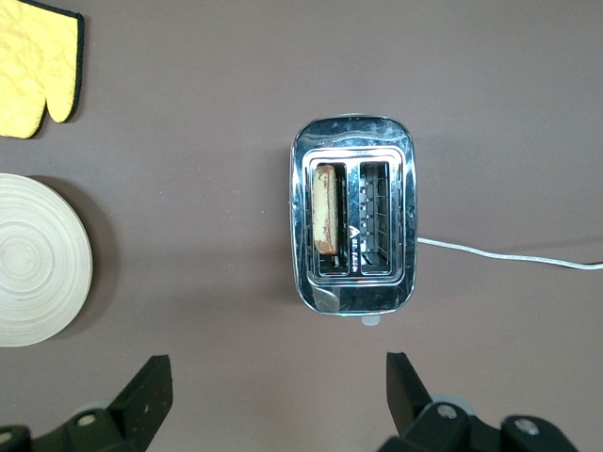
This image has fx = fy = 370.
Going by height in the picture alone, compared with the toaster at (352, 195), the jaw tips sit lower.
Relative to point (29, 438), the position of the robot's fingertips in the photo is higher.
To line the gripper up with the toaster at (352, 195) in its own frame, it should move 7 cm right and 7 cm up.
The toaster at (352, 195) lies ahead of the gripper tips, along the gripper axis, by 29 cm.
